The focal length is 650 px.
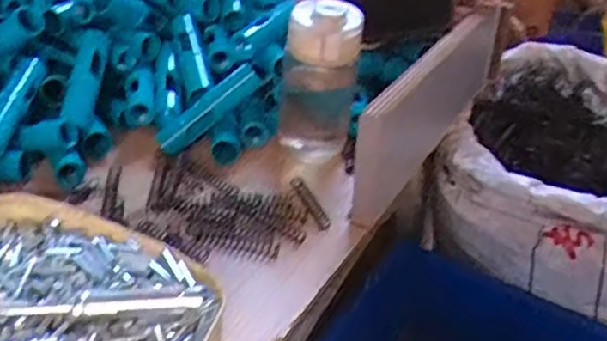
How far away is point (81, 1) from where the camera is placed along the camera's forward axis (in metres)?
0.697

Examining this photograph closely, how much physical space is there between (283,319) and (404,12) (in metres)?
0.440

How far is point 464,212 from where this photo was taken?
2.472ft

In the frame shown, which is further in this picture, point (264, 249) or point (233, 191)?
point (233, 191)

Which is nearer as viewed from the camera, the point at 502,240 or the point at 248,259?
the point at 248,259

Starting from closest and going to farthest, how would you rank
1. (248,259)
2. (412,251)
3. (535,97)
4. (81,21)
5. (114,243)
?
(114,243) < (248,259) < (81,21) < (412,251) < (535,97)

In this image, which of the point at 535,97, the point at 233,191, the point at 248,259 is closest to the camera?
the point at 248,259

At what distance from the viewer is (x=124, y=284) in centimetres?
43.1

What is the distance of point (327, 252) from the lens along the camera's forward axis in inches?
21.64

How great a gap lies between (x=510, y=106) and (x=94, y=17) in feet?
1.918

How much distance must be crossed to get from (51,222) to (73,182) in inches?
5.05

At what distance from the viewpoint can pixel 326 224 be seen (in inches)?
22.50

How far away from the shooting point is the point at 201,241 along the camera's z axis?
53.9cm

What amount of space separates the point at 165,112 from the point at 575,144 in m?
0.576

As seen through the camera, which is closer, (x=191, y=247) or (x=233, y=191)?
(x=191, y=247)

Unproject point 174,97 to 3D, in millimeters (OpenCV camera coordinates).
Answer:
(-136, -77, 686)

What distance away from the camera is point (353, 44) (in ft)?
1.913

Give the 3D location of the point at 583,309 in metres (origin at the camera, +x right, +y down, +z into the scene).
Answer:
(0.293, 0.146, 0.687)

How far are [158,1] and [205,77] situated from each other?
130mm

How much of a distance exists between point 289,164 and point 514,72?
619mm

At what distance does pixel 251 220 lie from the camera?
568 mm

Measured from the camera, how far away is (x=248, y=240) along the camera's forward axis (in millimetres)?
547

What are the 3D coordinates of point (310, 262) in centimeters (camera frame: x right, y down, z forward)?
(0.6, 7.6, 53.6)
